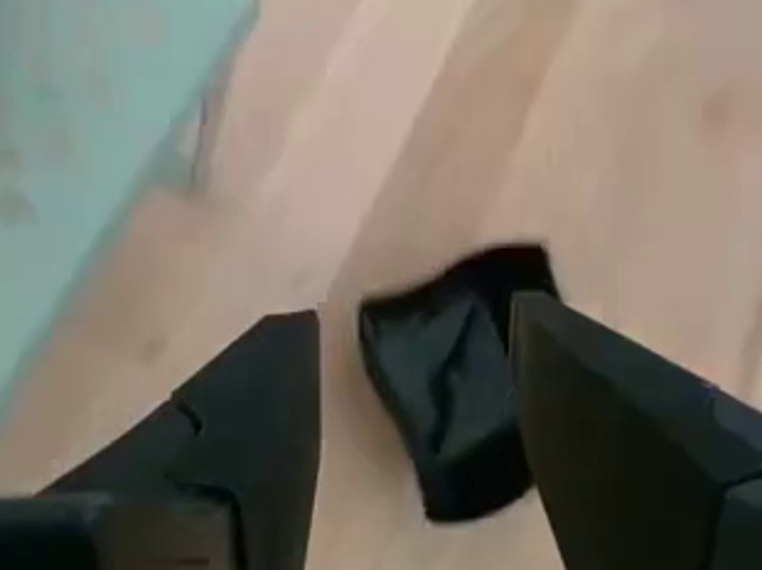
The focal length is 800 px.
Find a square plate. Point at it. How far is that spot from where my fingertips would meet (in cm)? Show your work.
Where the fingertips would meet: at (407, 321), depth ≈ 11.0 cm
Square plate: at (458, 379), depth ≈ 31.2 cm
Ahead = object depth - fingertip depth = 31.2 - 11.0 = 20.2 cm
Right of the fingertips ≈ 3.9 cm
Down from the fingertips ≈ 5.8 cm
Straight-line distance = sqrt(ahead^2 + right^2 + down^2) = sqrt(20.2^2 + 3.9^2 + 5.8^2) = 21.4 cm
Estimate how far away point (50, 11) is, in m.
0.17
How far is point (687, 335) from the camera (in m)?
0.36
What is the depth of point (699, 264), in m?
0.37
